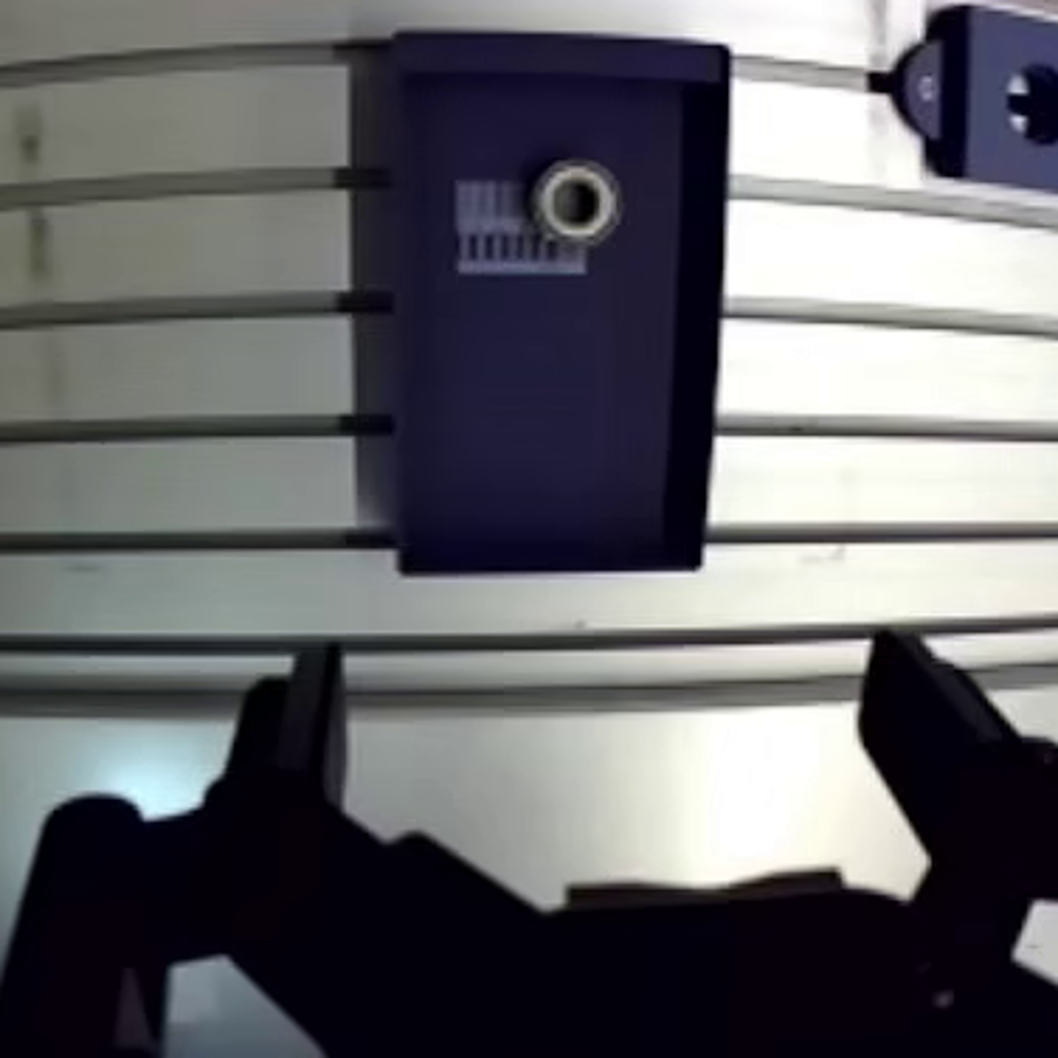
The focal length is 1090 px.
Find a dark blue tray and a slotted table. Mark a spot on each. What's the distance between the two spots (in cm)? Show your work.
Dark blue tray: pixel (541, 423), depth ~ 43.5 cm
Slotted table: pixel (77, 339), depth ~ 42.3 cm
Difference in the image plane ~ 19.3 cm
Depth difference = 43.5 - 42.3 = 1.2 cm
Distance = sqrt(difference in the image plane**2 + depth difference**2) = sqrt(19.3**2 + 1.2**2) = 19.3 cm
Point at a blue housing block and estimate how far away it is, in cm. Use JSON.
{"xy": [1022, 105], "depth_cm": 38.9}
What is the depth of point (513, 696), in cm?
48.6
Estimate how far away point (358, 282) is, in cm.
41.7
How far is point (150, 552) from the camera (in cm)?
45.8
